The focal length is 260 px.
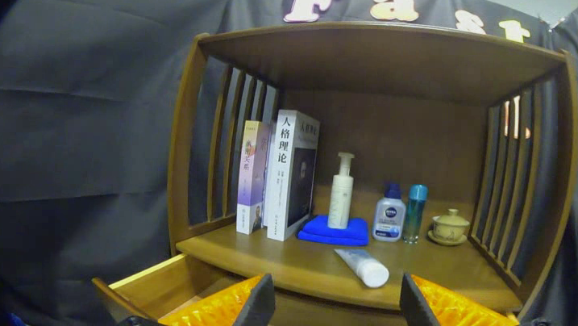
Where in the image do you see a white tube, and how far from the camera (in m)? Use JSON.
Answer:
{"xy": [363, 267], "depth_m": 0.317}

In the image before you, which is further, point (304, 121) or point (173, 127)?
point (304, 121)

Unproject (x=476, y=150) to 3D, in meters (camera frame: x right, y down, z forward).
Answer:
(0.437, -0.040, 0.509)

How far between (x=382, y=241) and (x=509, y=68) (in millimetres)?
446

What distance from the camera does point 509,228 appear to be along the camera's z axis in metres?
0.311

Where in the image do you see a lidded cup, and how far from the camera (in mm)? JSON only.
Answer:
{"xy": [450, 227], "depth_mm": 445}

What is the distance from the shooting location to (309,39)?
0.352 metres

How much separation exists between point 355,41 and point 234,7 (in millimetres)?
1068

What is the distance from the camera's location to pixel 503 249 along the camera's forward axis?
12.36 inches

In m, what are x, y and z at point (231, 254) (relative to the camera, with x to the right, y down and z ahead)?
(-0.099, 0.166, 0.400)

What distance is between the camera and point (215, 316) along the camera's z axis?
96 millimetres

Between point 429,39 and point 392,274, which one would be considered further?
point 392,274

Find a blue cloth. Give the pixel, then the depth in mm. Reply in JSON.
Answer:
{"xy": [326, 235], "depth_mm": 484}

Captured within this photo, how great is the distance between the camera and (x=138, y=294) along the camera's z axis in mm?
290

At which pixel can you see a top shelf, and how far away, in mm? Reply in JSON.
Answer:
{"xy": [379, 56], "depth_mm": 369}

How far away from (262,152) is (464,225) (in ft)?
1.454

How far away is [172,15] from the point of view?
895mm

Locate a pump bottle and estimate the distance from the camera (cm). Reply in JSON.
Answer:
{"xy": [341, 193], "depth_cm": 53.7}

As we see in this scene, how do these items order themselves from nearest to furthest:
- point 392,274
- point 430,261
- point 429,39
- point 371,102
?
point 429,39
point 392,274
point 430,261
point 371,102

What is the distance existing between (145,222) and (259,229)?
602 mm

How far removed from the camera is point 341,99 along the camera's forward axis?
642 mm

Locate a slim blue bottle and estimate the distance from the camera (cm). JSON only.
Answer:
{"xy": [416, 211], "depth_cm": 47.7}

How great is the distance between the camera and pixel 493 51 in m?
0.244
